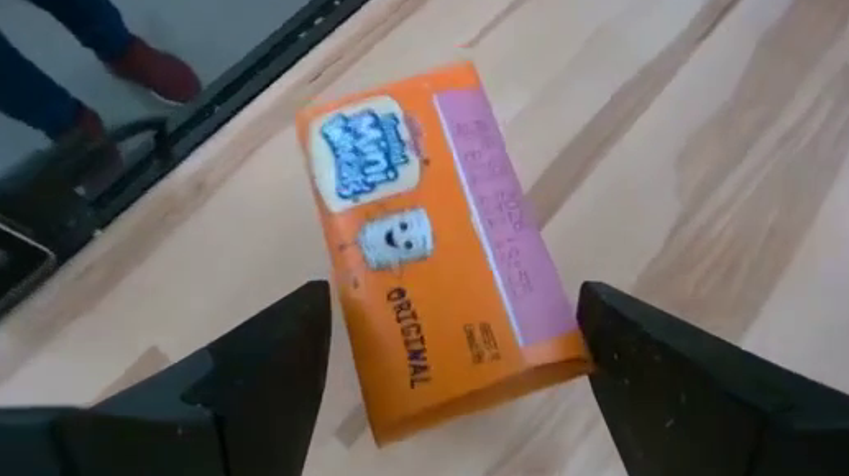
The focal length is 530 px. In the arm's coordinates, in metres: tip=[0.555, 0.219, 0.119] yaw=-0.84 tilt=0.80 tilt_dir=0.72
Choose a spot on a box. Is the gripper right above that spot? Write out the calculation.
Box: at (432, 245)
Where the gripper would land: (458, 305)
Gap right in the picture ≈ -0.007 m
Gap up in the picture ≈ 0.007 m
Picture right, in the arm's axes = (cos(yaw), sin(yaw)) = (cos(-0.84), sin(-0.84)) = (0.667, -0.745)
Picture up, in the arm's axes = (-sin(yaw), cos(yaw)) = (0.745, 0.667)
Move = gap right × picture right + gap up × picture up = -0.007 × (0.667, -0.745) + 0.007 × (0.745, 0.667) = (0.001, 0.010) m
Goal = tip + move = (0.555, 0.219) + (0.001, 0.010) = (0.556, 0.229) m
Length of the move = √(0.001² + 0.010²) = 0.010 m
Lined up (within 0.02 m)? 0.010 < 0.02, so yes
